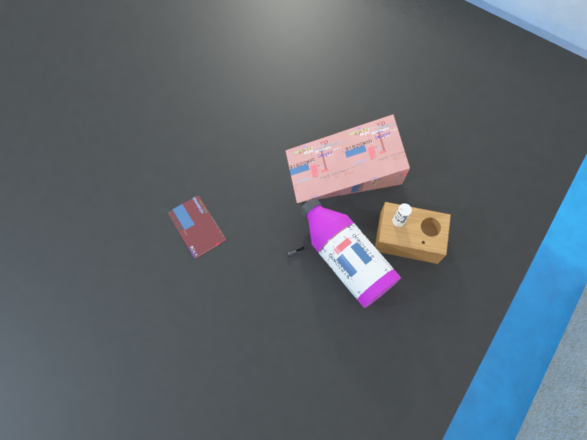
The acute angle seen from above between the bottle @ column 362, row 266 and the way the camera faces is 39 degrees.
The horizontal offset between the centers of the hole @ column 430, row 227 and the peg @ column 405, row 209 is 4.6cm.
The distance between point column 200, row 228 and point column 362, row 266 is 25.1cm.
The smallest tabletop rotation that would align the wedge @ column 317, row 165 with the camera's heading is 77 degrees.
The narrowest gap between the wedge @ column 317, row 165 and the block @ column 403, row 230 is 4.1cm.
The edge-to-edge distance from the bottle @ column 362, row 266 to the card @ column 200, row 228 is 11.8cm.
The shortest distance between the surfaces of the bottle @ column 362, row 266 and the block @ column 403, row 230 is 0.8cm.
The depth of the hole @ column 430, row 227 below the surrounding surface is 2.3cm.
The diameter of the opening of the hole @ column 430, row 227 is 2.9cm.
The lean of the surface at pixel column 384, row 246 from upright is 1 degree.
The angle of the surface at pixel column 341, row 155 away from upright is 71 degrees.
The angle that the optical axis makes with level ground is 69 degrees.
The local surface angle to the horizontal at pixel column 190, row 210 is 0 degrees.
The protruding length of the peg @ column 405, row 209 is 4.3cm.
